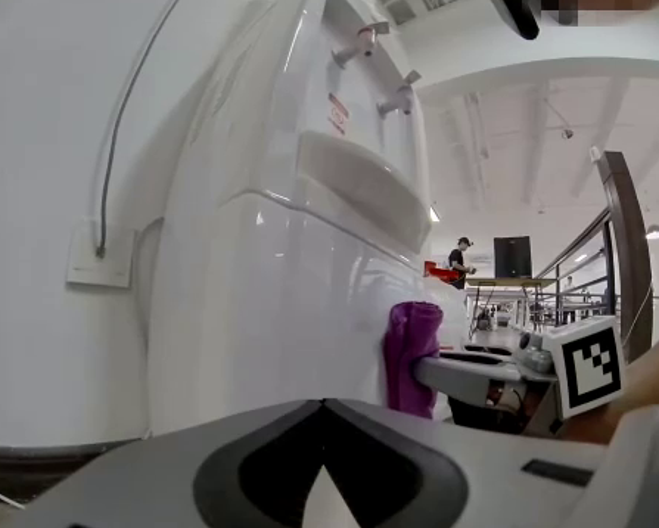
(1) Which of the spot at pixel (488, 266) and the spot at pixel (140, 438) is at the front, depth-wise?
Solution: spot at pixel (140, 438)
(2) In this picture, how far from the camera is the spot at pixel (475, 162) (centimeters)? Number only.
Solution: 383
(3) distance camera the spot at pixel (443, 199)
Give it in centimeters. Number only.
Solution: 539
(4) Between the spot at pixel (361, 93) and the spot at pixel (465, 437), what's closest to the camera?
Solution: spot at pixel (465, 437)
